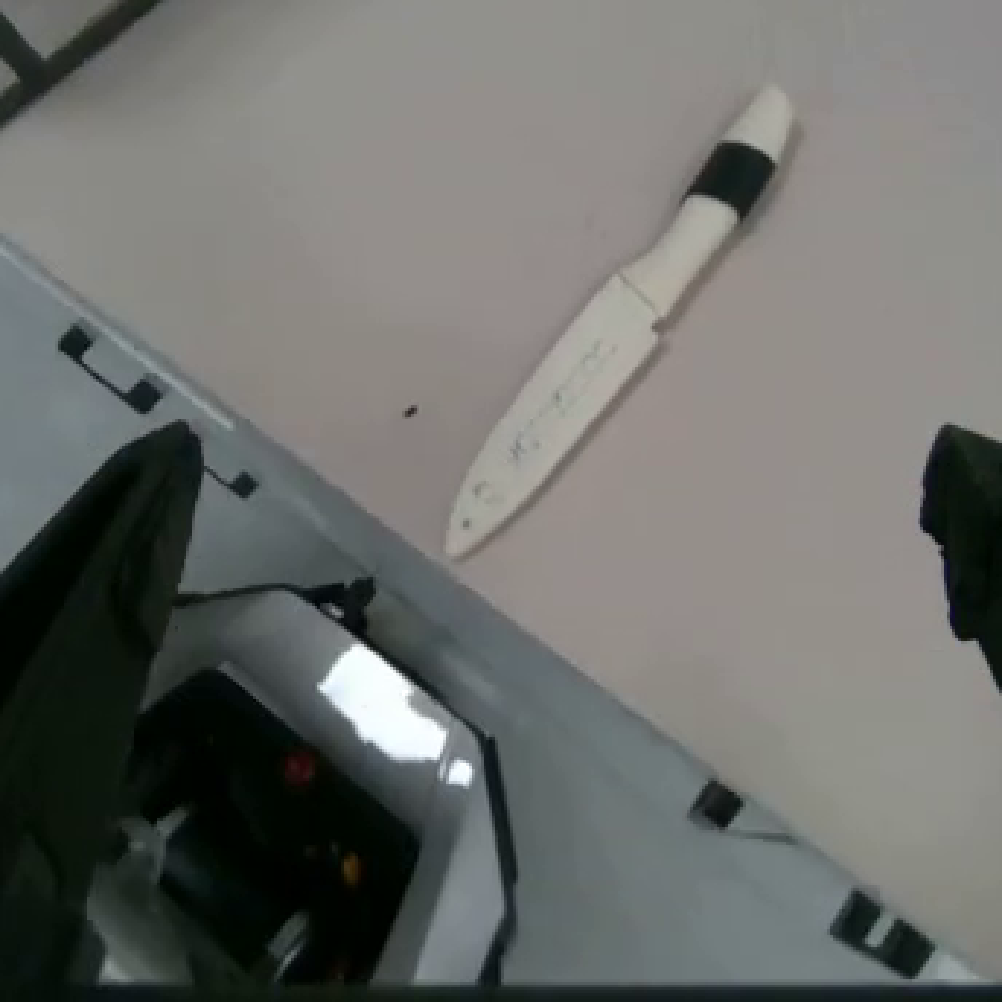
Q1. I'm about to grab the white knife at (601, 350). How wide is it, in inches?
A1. 1.0 inches

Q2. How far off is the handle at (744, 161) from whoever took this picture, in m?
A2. 0.297 metres

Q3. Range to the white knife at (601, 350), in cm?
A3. 29.7 centimetres

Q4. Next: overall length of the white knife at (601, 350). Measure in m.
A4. 0.178 metres

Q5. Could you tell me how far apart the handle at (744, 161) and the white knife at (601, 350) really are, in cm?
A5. 7.5 centimetres

